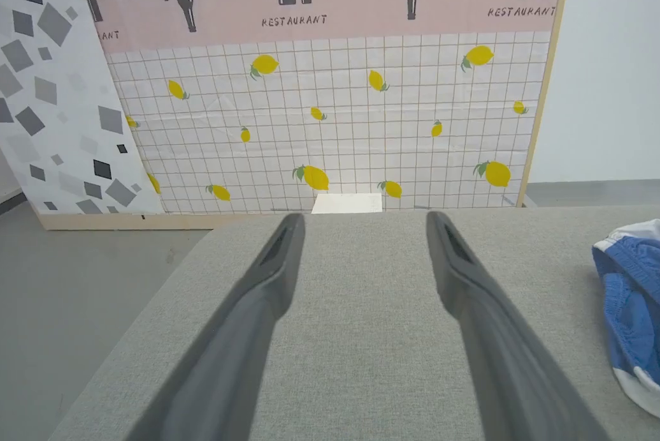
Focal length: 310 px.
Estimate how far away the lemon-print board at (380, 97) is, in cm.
91.5
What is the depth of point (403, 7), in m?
0.784
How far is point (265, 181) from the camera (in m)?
1.040
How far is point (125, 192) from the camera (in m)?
1.090
